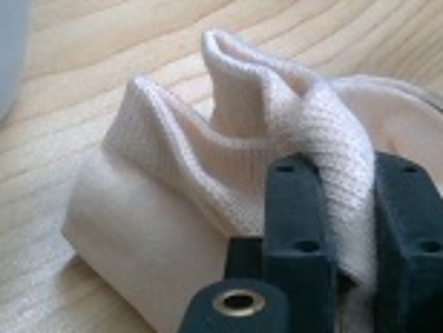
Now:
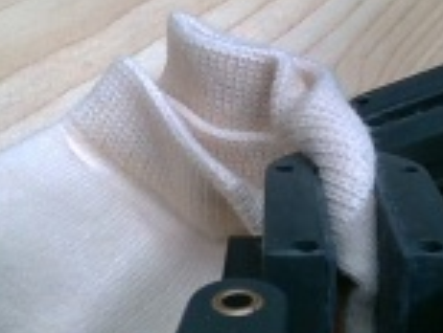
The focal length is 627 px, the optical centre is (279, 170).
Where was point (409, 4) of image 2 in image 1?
[413, 30]
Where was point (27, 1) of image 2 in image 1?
out of view
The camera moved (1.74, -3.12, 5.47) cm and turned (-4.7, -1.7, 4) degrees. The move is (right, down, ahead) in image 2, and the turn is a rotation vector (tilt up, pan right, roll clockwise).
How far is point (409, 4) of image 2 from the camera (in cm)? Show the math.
Same point in image 1: (413, 30)
Lens distortion: small
With the camera's turn undone = (413, 30) rotated by (4.7, 1.7, -4) degrees = (424, -36)
Parallax in y = -36 - 4 = -40 px
Pixels from centre = -36 - 170 = -206 px
Depth = (focal length × move down - pixels from centre × move ahead) / parallax = (627 × (-3.12) - (-206) × 5.47) / (-40) = (-1956.24 - (-1126.82)) / (-40) = -829.42 / (-40) = 20.7 cm
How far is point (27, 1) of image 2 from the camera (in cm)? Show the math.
Same point in image 1: out of view, so can't triangulate
Estimated depth ≈ 16.2 cm
